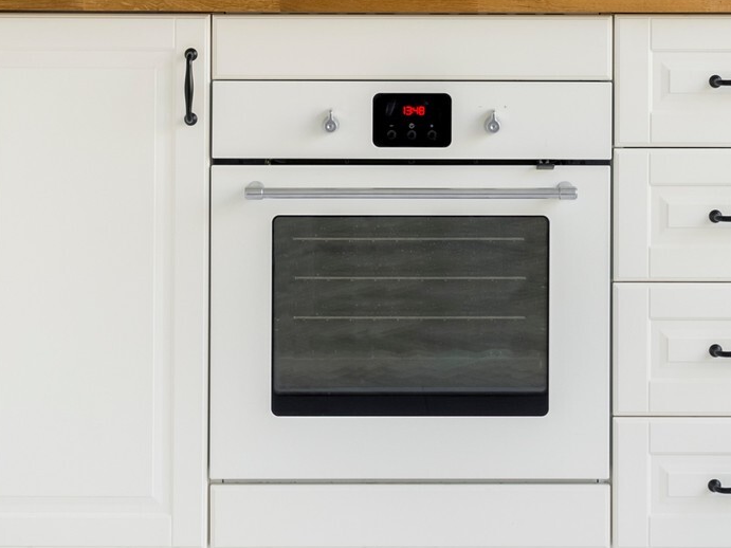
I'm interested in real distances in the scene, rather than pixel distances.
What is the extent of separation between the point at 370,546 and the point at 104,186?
0.65 metres

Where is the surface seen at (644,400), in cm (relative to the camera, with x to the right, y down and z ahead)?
(41, 18, 216)

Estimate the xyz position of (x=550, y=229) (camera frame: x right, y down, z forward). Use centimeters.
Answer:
(27, -6, 213)

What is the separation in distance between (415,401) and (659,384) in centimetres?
36

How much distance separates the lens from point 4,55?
211cm

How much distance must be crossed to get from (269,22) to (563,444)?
0.74 metres

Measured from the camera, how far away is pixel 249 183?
2120 millimetres

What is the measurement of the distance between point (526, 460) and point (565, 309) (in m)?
0.23

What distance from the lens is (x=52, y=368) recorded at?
2.15m

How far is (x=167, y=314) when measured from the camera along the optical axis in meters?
2.15

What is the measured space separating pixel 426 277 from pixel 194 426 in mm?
400

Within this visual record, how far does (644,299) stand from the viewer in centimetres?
214

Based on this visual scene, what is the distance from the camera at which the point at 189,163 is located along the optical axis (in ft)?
6.95

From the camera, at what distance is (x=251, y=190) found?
2094mm

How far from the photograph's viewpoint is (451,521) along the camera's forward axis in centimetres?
217

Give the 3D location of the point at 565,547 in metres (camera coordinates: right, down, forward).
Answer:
(0.29, 0.40, 2.18)

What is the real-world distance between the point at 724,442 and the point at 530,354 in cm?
31

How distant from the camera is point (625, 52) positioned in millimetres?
2098
